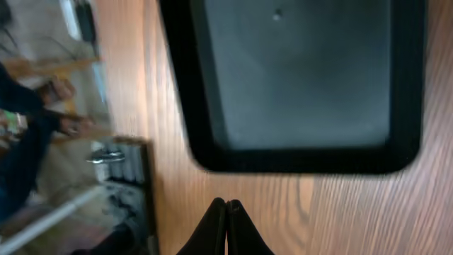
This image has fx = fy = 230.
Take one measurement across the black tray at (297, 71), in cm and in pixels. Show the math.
Real span ≈ 20.1 cm
Opposite edges: (177, 87), (422, 87)
Span in pixels = 422 - 177 = 245 px
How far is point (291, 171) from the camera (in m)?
0.223
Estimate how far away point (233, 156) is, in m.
0.260
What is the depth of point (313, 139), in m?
0.223
